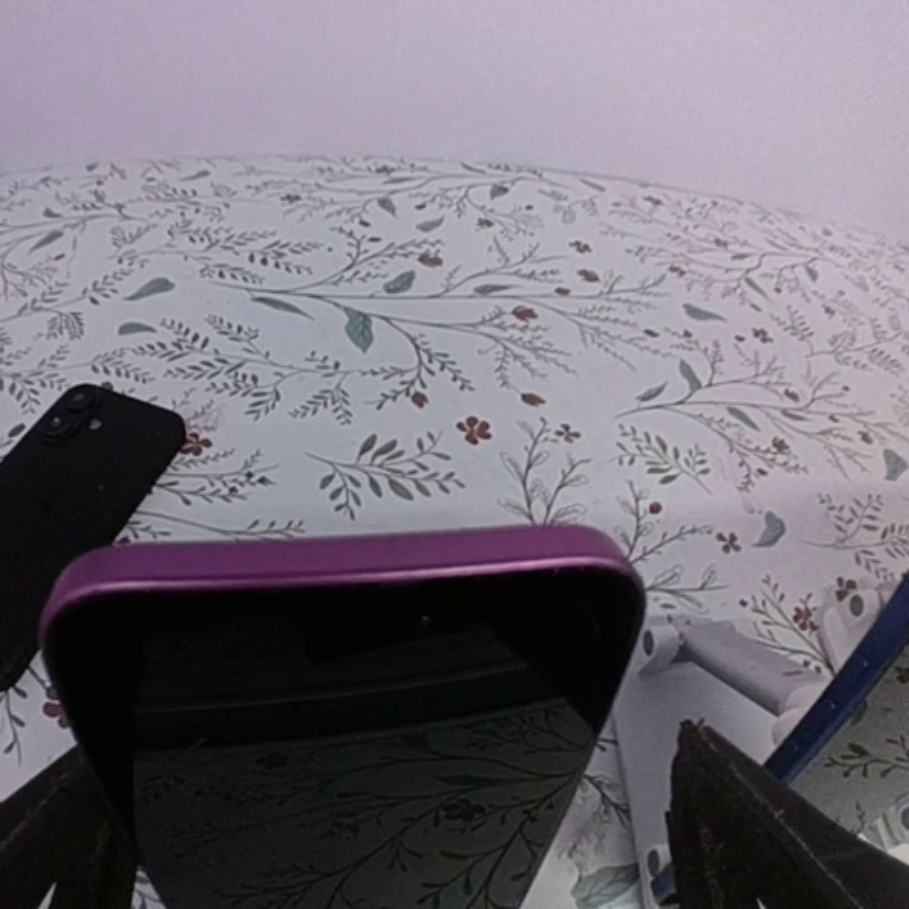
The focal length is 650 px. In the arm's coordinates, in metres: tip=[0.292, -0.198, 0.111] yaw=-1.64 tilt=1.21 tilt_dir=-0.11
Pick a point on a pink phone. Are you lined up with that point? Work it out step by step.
Pink phone: pixel (317, 720)
Going straight down, the gripper lands at: (403, 771)
Offset right in the image ~ -0.014 m
Offset up in the image ~ -0.002 m
Image right, in the arm's axes = (cos(yaw), sin(yaw)) = (cos(-1.64), sin(-1.64)) = (-0.069, -0.998)
Image up, in the arm's axes = (-sin(yaw), cos(yaw)) = (0.998, -0.069)
Move = offset right * image right + offset up * image up = -0.014 * (-0.069, -0.998) + (-0.002) * (0.998, -0.069) = (-0.001, 0.014) m
Target = tip + move = (0.292, -0.198) + (-0.001, 0.014) = (0.291, -0.184) m
Length of the move = sqrt((-0.001)**2 + 0.014**2) = 0.014 m
Lined up (within 0.02 m)? 0.014 < 0.02, so yes
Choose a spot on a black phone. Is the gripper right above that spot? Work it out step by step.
Black phone: pixel (72, 481)
Going straight down, the gripper lands at: (403, 771)
Offset right in the image ~ -0.130 m
Offset up in the image ~ 0.133 m
Image right, in the arm's axes = (cos(yaw), sin(yaw)) = (cos(-1.64), sin(-1.64)) = (-0.069, -0.998)
Image up, in the arm's axes = (-sin(yaw), cos(yaw)) = (0.998, -0.069)
Move = offset right * image right + offset up * image up = -0.130 * (-0.069, -0.998) + 0.133 * (0.998, -0.069) = (0.142, 0.121) m
Target = tip + move = (0.292, -0.198) + (0.142, 0.121) = (0.434, -0.077) m
Length of the move = sqrt(0.142**2 + 0.121**2) = 0.187 m
Lined up (within 0.02 m)? 0.187 >= 0.02, so no
